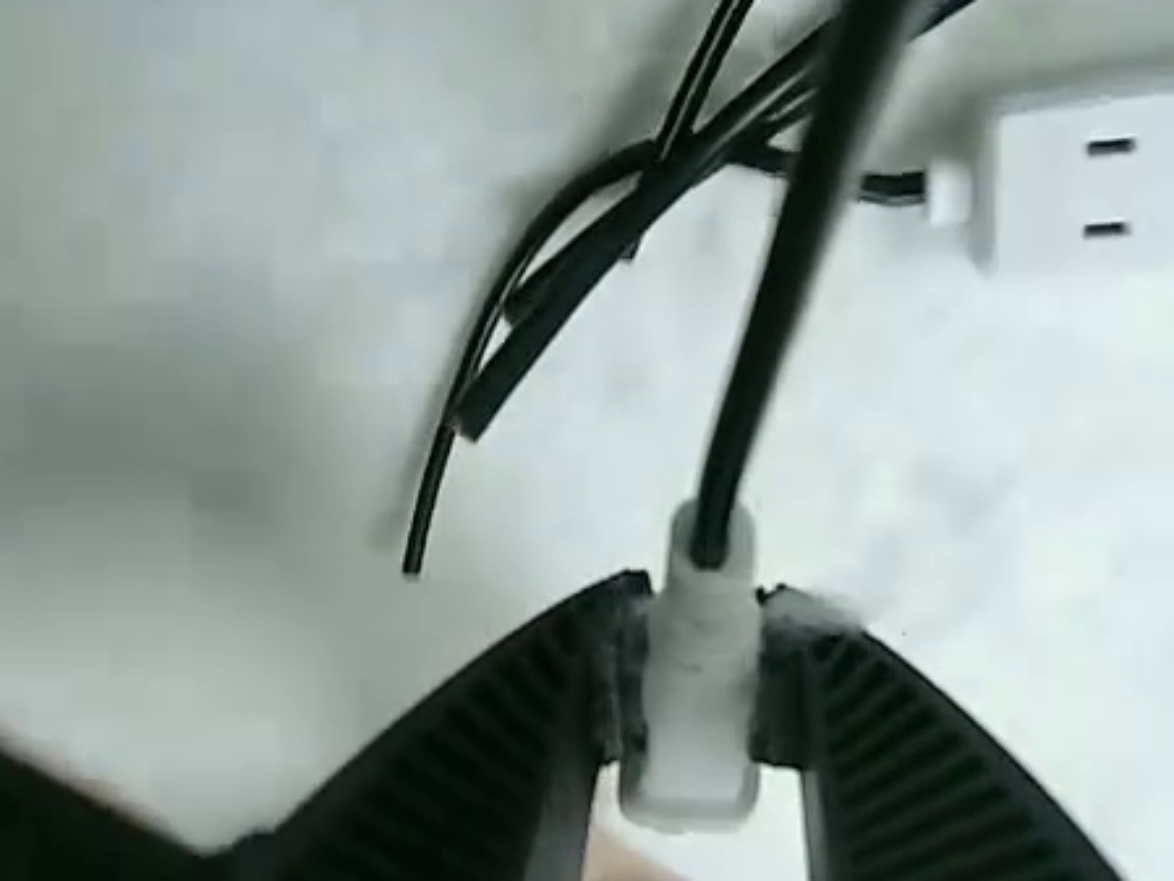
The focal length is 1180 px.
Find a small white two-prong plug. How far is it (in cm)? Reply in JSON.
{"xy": [694, 717], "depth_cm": 12.3}
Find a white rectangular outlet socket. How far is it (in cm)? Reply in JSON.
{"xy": [1128, 168], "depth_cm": 17.2}
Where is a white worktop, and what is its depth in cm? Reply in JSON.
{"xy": [160, 158], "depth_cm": 19.1}
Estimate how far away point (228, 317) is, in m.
0.20
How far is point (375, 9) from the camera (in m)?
0.18
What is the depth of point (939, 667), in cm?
22.8
